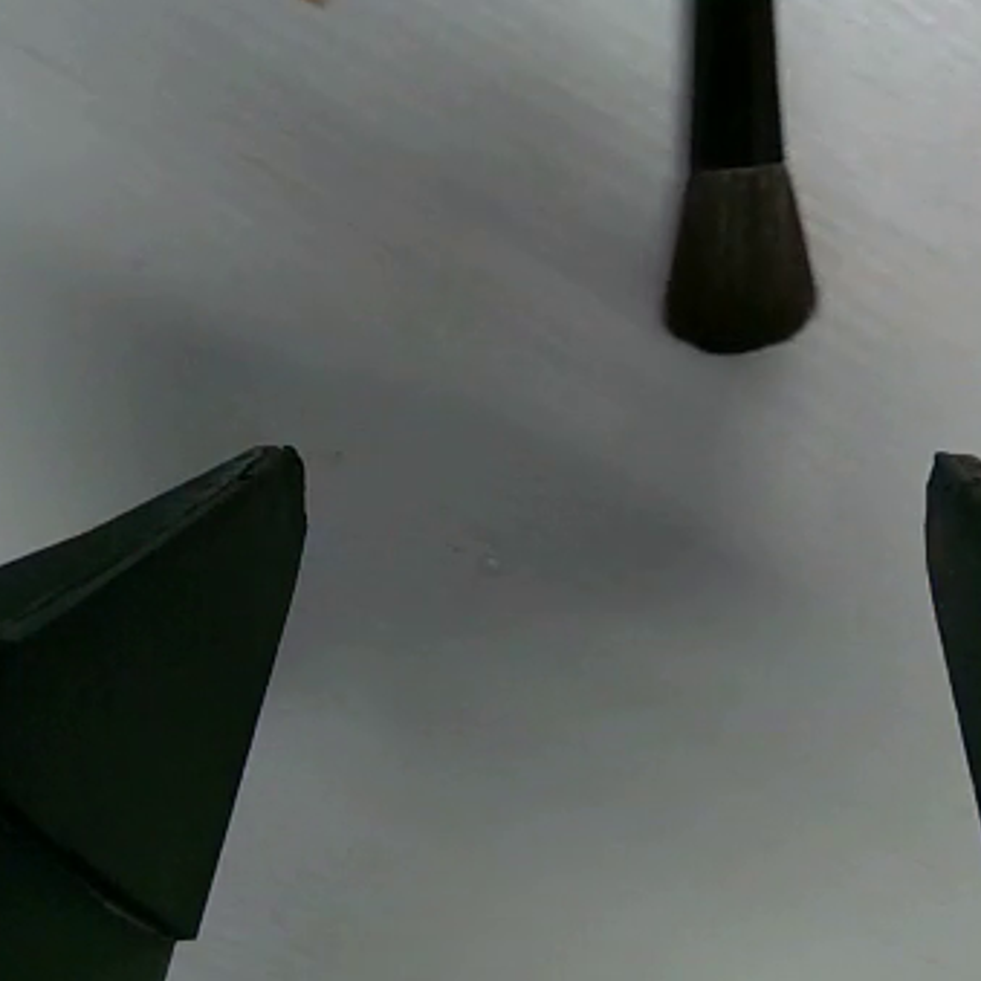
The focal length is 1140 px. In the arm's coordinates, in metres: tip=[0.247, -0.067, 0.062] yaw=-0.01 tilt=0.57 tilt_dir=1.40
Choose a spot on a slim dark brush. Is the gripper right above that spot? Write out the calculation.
Slim dark brush: pixel (739, 296)
Where the gripper would land: (593, 354)
Error right in the image: about 0.024 m
Error up in the image: about 0.012 m
Image right, in the arm's axes = (cos(yaw), sin(yaw)) = (cos(-0.01), sin(-0.01)) = (1.000, -0.010)
Image up, in the arm's axes = (-sin(yaw), cos(yaw)) = (0.010, 1.000)
Move = error right * image right + error up * image up = 0.024 * (1.000, -0.010) + 0.012 * (0.010, 1.000) = (0.024, 0.012) m
New position = tip + move = (0.247, -0.067) + (0.024, 0.012) = (0.271, -0.055) m
Length of the move = sqrt(0.024^2 + 0.012^2) = 0.027 m
Lined up (within 0.02 m)? 0.027 >= 0.02, so no
